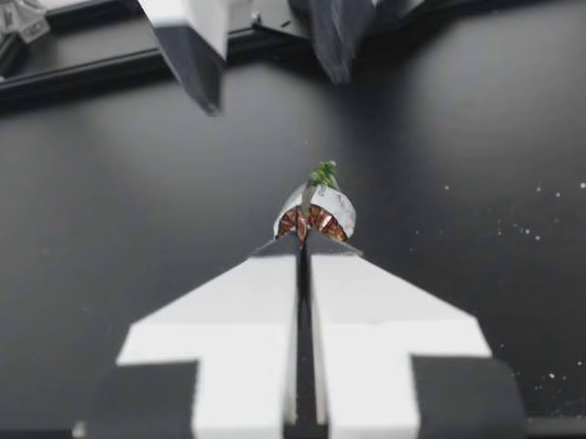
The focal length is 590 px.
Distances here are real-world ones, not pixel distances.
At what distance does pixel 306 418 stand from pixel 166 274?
16.6cm

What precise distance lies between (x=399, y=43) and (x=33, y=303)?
373 millimetres

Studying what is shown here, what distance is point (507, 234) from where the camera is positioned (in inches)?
13.82

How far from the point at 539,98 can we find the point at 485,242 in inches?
5.75

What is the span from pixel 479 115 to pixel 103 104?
1.206 feet

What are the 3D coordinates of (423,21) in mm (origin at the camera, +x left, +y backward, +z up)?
(-105, -548, 183)

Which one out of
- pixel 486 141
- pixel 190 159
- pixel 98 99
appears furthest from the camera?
pixel 98 99

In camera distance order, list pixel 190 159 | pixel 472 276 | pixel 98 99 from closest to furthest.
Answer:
1. pixel 472 276
2. pixel 190 159
3. pixel 98 99

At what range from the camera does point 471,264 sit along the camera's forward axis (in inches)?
13.48

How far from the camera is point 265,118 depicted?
1.640 ft

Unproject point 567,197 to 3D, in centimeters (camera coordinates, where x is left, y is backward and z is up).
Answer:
(-15.8, -36.0, 1.2)

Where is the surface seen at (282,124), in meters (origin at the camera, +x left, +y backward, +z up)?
(0.024, -0.487, 0.076)

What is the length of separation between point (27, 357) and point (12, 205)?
177 millimetres

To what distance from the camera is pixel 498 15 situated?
52.5cm

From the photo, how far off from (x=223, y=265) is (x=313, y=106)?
17.4cm

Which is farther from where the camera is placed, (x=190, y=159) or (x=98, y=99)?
(x=98, y=99)

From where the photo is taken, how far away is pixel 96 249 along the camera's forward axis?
43.5 cm

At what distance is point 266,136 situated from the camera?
0.480 meters

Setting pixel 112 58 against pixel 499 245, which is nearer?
pixel 499 245

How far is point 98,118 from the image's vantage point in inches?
22.43

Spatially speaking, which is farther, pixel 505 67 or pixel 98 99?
pixel 98 99

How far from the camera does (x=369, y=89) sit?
0.493 meters

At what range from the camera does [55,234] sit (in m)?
0.459
